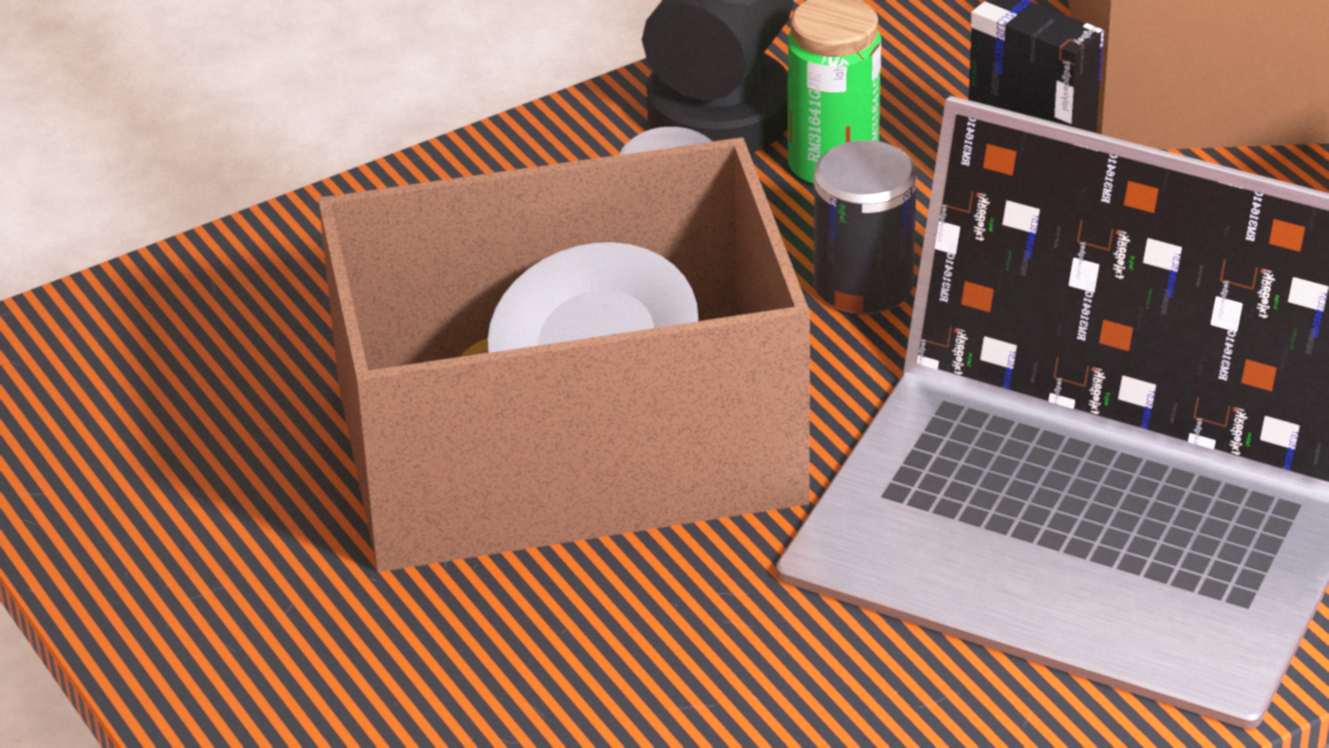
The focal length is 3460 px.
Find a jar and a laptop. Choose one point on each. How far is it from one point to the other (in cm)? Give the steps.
Jar: at (832, 80), depth ≈ 258.7 cm
Laptop: at (1099, 420), depth ≈ 241.7 cm
Difference in the image plane ≈ 30.9 cm
Depth difference = 258.7 − 241.7 = 17.0 cm
Straight-line distance = √(difference in the image plane² + depth difference²) = √(30.9² + 17.0²) = 35.3 cm
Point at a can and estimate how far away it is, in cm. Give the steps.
Position in the image: (864, 227)
Opposite edges: (862, 313), (866, 141)
Size in the image = √((866 − 862)² + (313 − 141)²) = 172 px
Real size ≈ 12.6 cm
Depth = focal length × real size / size in the image = 3460 × 12.6 / 172 = 253.5 cm
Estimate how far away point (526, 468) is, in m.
2.31
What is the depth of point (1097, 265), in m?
2.38
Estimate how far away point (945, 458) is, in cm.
239.7
